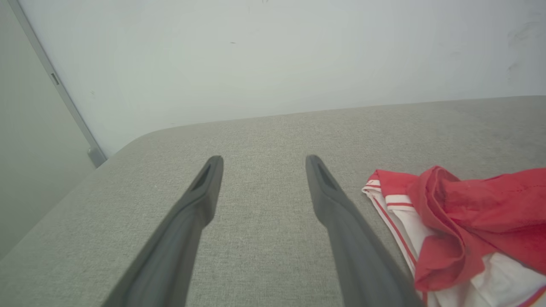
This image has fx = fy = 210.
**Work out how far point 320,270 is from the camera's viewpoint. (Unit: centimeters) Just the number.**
18.9

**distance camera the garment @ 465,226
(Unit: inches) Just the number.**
6.7

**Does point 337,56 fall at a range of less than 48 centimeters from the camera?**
no

